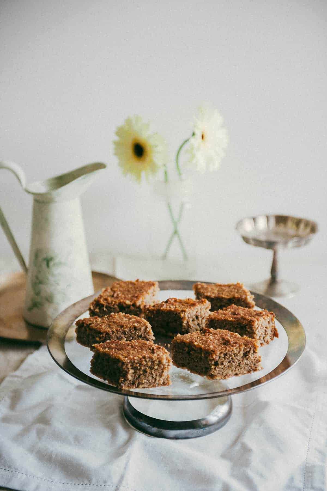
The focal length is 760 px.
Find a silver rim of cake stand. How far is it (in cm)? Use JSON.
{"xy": [164, 425], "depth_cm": 87.8}
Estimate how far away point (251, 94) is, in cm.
129.9
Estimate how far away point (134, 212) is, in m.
1.40
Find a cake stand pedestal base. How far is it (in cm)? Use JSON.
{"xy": [178, 426], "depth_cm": 87.9}
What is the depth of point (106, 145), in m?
1.34
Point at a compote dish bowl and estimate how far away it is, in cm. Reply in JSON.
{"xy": [275, 242], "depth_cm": 119.6}
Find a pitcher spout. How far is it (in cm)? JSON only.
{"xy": [66, 183], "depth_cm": 108.8}
